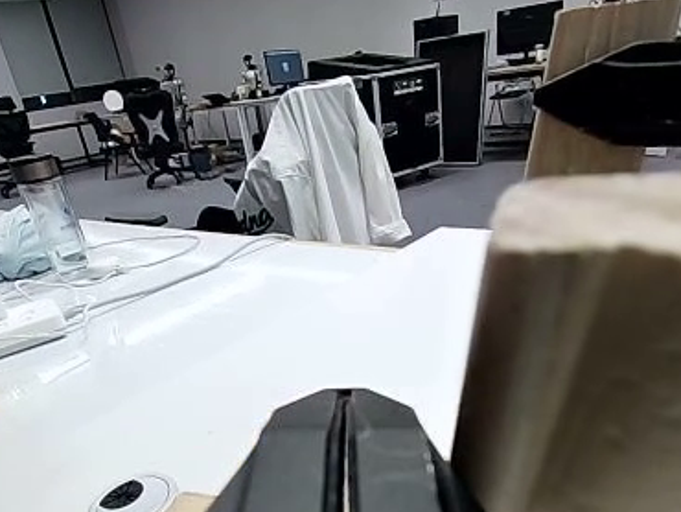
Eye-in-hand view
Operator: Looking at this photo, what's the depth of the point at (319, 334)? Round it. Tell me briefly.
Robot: Around 22 inches.
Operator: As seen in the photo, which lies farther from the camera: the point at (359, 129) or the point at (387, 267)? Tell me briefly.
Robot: the point at (359, 129)
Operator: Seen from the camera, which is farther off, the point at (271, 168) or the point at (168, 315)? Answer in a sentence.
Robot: I'd go with the point at (271, 168).
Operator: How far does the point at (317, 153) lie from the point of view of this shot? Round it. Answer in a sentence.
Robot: That's 62 inches.
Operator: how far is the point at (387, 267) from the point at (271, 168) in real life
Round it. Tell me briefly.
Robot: 33 inches
